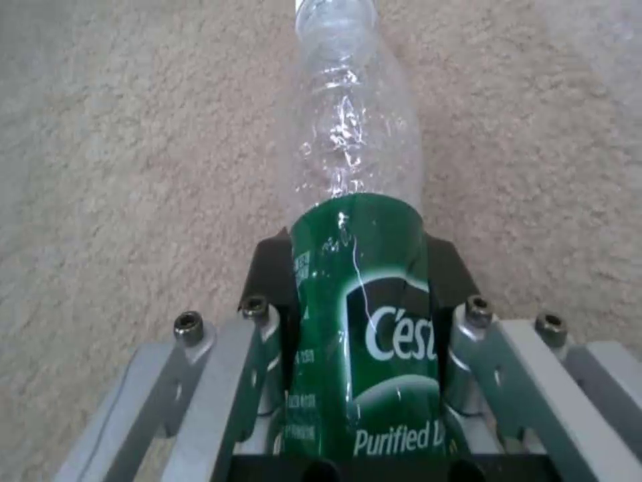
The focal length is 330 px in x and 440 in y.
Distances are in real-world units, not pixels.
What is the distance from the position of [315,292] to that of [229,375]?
0.031m

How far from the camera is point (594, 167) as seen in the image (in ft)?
0.468

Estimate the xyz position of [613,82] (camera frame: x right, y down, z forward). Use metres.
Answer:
(0.138, -0.056, 0.150)

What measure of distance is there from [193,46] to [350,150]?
141 millimetres

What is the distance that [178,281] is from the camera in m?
0.159

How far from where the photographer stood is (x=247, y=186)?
0.167 metres

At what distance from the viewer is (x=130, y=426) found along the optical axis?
2.54 inches

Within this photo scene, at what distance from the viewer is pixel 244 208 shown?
0.540ft

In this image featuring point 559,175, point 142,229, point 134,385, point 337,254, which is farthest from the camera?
point 142,229

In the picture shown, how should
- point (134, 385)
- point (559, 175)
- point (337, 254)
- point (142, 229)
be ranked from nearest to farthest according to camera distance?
point (134, 385)
point (337, 254)
point (559, 175)
point (142, 229)

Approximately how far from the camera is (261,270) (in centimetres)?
10.6

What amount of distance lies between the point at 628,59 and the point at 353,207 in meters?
0.158

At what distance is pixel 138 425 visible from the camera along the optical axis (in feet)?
0.218

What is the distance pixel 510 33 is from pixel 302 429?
0.573ft

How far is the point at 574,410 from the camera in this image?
0.199 feet

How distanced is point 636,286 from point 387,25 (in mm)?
145

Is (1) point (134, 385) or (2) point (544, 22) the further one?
(2) point (544, 22)

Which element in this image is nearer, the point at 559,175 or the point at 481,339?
the point at 481,339

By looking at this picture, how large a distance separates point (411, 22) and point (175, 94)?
13.6cm

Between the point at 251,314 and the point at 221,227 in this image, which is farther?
the point at 221,227

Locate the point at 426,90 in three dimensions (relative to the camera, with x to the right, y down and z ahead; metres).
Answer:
(0.054, -0.058, 0.165)

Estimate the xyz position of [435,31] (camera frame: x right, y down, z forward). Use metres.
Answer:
(0.062, -0.084, 0.172)

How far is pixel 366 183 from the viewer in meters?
0.102
